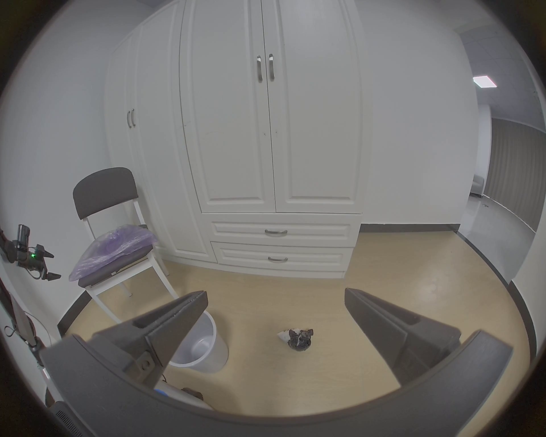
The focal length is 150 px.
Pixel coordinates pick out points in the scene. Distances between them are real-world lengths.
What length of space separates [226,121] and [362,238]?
1.30m

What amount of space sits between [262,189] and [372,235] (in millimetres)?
1142

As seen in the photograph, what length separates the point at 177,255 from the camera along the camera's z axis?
3.165 ft

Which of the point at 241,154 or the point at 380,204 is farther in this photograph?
the point at 380,204

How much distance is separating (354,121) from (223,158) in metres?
0.55

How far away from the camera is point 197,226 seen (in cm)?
79.2

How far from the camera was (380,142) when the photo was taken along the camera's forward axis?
0.89 m

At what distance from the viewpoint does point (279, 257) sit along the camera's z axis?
0.79m

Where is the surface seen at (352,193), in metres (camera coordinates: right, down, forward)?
(0.336, -0.106, 0.573)

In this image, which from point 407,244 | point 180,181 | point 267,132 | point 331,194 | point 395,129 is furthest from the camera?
point 407,244

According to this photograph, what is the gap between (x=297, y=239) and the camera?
2.347ft

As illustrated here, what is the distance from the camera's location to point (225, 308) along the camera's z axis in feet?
2.29

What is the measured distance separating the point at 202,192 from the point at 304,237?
21.73 inches

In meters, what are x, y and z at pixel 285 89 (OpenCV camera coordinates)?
(0.045, -0.473, 0.431)

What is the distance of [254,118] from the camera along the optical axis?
1.637 feet

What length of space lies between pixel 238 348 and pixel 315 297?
0.46 m

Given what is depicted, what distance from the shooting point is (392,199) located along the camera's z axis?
1.06m

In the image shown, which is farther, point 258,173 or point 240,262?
point 240,262

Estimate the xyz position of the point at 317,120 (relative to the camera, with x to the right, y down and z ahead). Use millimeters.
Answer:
(166, -362, 469)

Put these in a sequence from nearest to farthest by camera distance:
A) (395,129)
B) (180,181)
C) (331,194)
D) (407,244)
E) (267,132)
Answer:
(267,132)
(331,194)
(180,181)
(395,129)
(407,244)

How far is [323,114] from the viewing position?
0.46 m

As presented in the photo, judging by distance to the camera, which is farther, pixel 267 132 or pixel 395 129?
pixel 395 129

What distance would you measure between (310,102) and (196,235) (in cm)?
87.6
